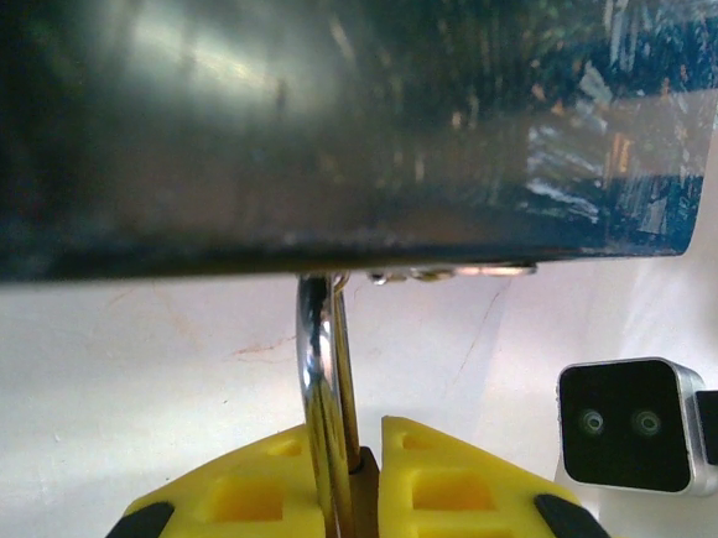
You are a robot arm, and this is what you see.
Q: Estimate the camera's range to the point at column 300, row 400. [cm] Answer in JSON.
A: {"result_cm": 16.7}
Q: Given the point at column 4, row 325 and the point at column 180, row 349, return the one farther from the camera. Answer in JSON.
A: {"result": "point at column 180, row 349"}
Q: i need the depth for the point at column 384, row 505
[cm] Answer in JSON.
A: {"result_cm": 6.2}
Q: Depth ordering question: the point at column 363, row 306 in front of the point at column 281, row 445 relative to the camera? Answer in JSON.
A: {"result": false}
